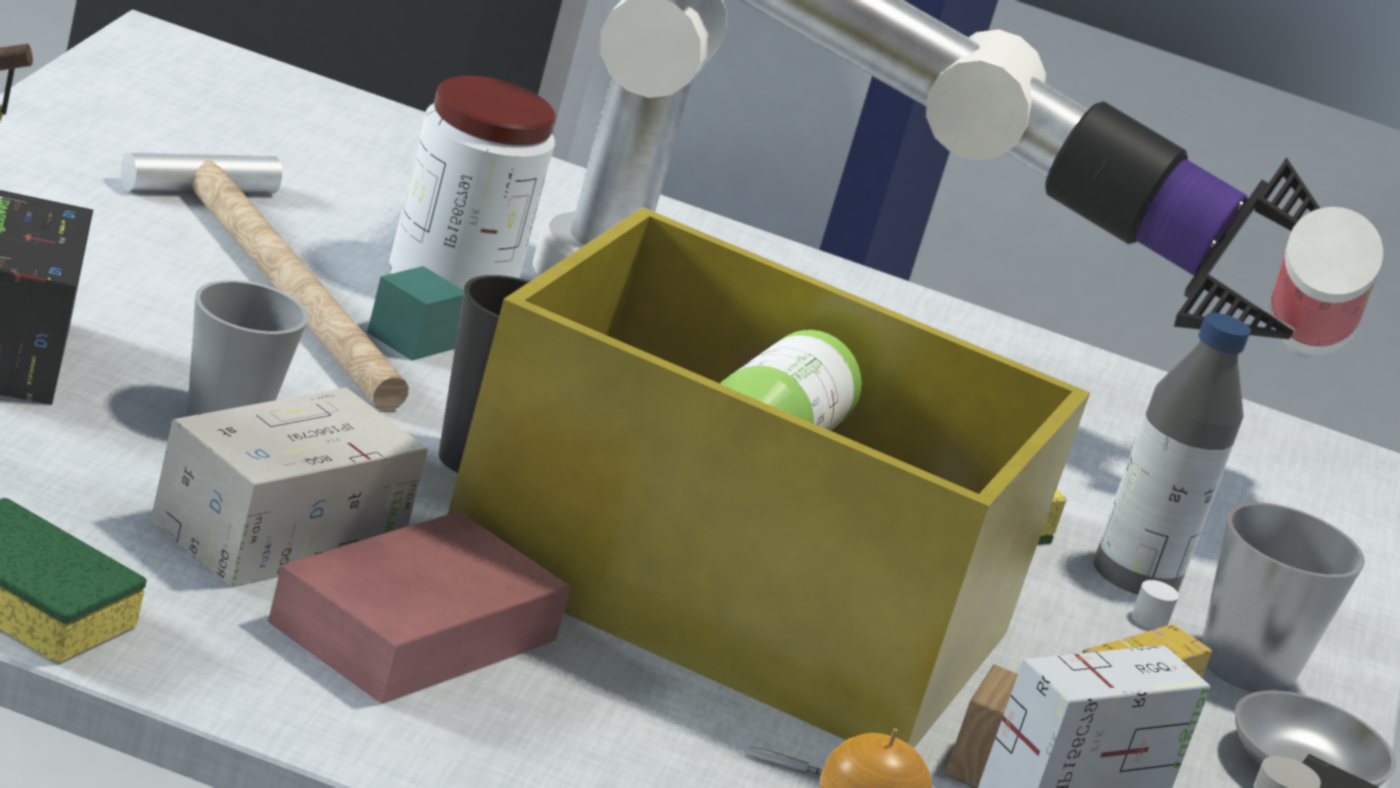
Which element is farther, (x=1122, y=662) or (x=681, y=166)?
(x=681, y=166)

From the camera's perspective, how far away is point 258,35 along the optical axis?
317.9cm

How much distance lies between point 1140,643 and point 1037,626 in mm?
150

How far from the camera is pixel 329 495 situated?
190.9 cm

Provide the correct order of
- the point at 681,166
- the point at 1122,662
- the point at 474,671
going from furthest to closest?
1. the point at 681,166
2. the point at 474,671
3. the point at 1122,662

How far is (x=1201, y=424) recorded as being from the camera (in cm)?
212.4

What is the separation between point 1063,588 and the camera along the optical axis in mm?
2157

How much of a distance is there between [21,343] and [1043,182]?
3757 millimetres

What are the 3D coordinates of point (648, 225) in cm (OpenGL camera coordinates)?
(-3.2, 10.3, -207.8)

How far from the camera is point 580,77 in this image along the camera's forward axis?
3763mm

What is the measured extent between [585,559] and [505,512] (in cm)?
5.5

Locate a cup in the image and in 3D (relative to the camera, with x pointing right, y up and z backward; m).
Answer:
(1275, 594), at (0.350, -0.122, -2.059)

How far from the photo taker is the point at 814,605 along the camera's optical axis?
1896mm

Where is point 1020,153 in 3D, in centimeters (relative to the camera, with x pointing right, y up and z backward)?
(21.8, 16.4, -230.8)

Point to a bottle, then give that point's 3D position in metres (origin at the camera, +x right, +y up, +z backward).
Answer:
(1176, 462), at (0.301, -0.043, -2.137)

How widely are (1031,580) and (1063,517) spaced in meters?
0.106

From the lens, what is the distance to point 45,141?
2362 millimetres

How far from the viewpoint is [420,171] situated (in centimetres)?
226.4

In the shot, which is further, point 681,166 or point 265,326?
point 681,166
